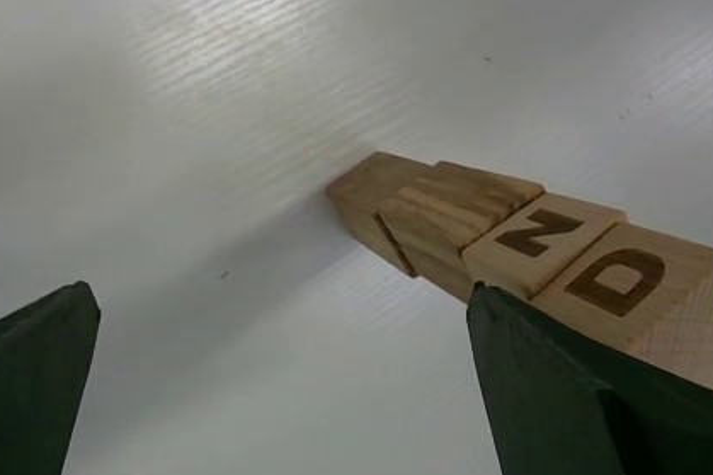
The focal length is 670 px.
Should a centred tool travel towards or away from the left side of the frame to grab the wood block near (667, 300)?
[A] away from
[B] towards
[A] away from
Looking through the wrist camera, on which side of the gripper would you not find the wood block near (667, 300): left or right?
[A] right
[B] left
[B] left
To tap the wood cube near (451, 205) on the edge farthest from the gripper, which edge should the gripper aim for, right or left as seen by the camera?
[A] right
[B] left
[A] right
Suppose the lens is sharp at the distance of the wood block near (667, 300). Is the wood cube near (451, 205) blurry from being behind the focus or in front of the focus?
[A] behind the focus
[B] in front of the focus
[A] behind the focus
